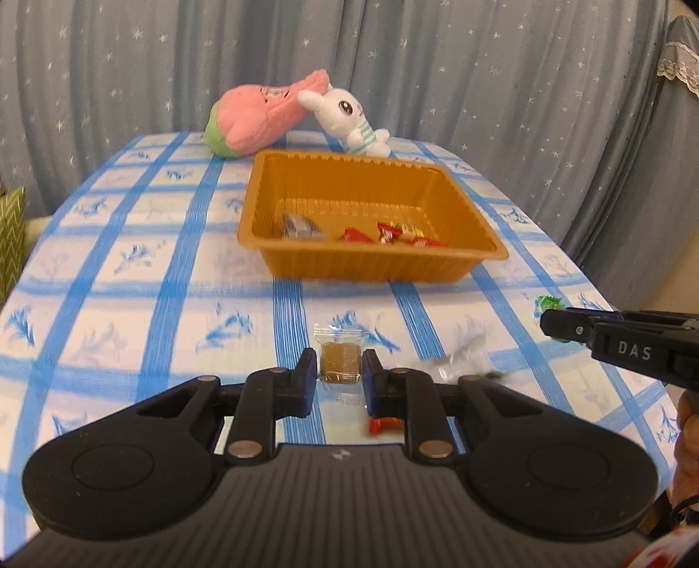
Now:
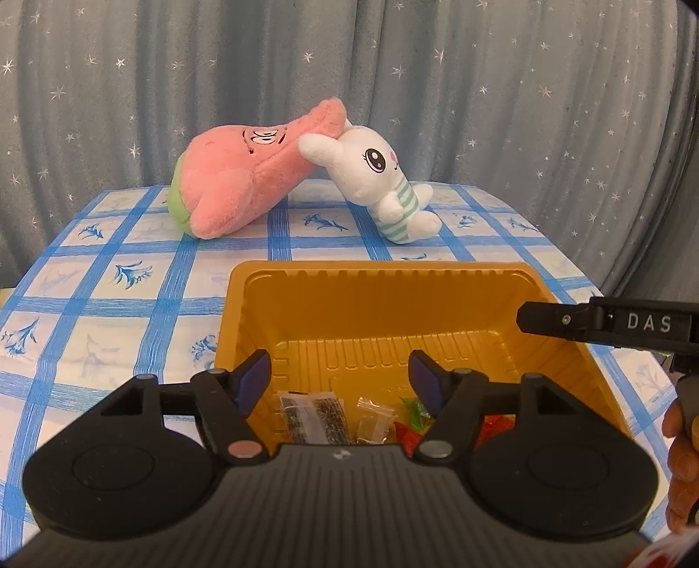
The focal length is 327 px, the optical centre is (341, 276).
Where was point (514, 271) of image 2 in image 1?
[428, 168]
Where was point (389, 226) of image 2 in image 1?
[354, 151]
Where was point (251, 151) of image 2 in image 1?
[266, 100]
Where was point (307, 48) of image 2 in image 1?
[305, 35]
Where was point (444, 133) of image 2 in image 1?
[409, 102]
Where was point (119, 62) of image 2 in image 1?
[162, 37]
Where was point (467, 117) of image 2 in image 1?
[428, 90]
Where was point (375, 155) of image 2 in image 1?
[345, 105]
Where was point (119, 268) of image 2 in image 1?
[168, 171]
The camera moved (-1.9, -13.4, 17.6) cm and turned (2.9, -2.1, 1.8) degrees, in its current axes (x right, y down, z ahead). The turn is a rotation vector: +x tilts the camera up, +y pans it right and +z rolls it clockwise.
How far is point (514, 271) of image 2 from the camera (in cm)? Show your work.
Match in image 1: (428, 168)
Lens distortion: too large to triangulate
Depth by eye ≈ 27.0 cm
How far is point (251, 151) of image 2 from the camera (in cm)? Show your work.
Match in image 1: (266, 100)
Lens distortion: too large to triangulate
Depth by eye ≈ 34.9 cm
